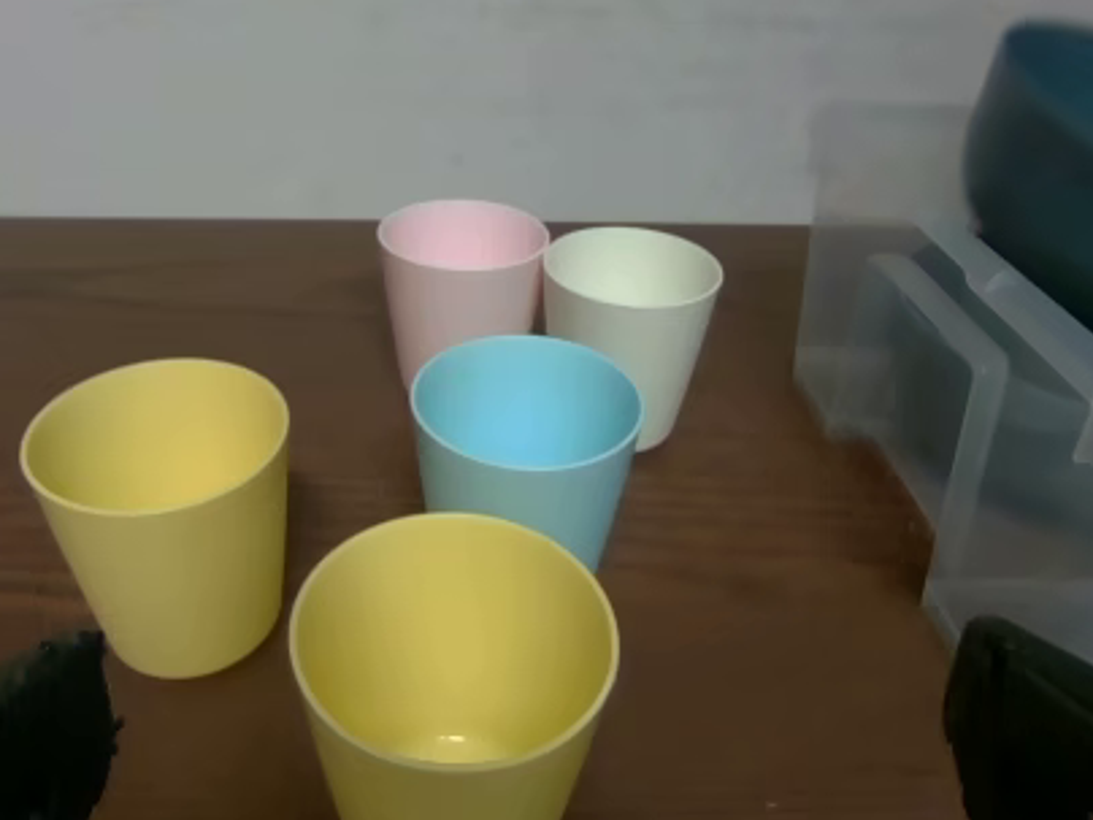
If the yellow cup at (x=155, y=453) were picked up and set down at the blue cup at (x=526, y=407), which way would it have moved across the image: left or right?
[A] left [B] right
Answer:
B
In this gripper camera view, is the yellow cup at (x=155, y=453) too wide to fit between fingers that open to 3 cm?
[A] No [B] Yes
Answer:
B
